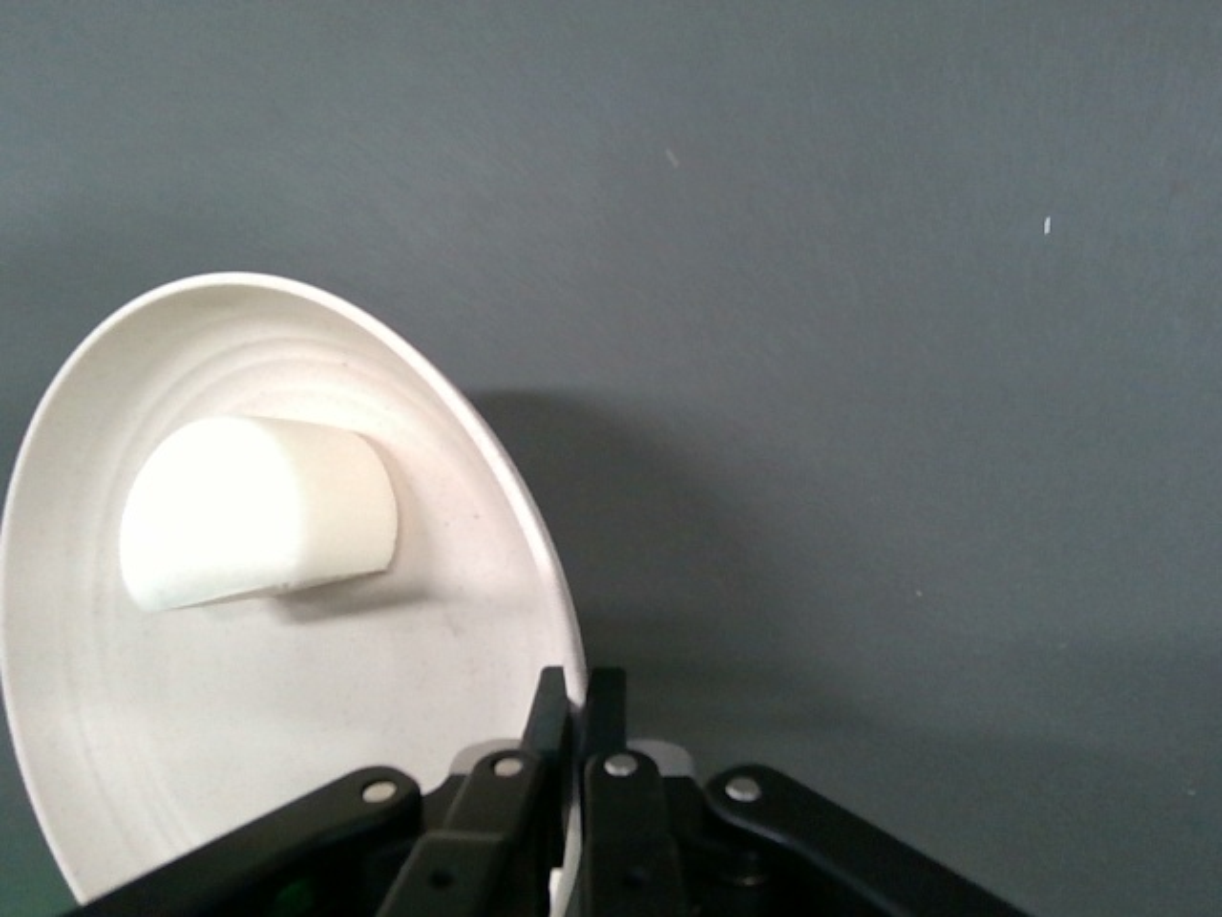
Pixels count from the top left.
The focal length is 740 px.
Which of the plate at (117, 763) and the bun at (256, 512) is at the greater distance from the camera?
A: the plate
B: the bun
A: the plate
Width of the bun at (256, 512) please.
A: 70 mm
B: 36 mm
C: 19 mm
B: 36 mm
I'm wondering how far the bun at (256, 512) is from the plate at (117, 763).
A: 58 mm
B: 106 mm
B: 106 mm
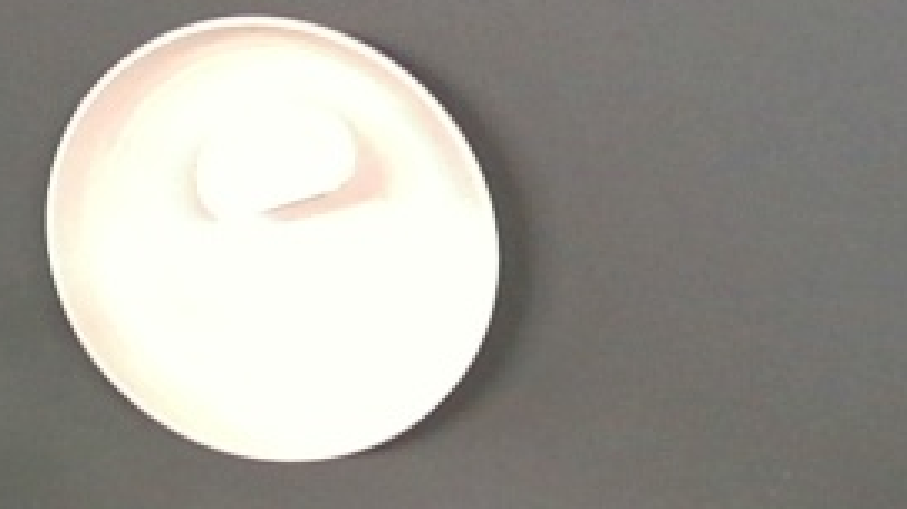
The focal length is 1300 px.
Width of the plate at (296, 326) please.
A: 515 mm
B: 191 mm
C: 314 mm
B: 191 mm
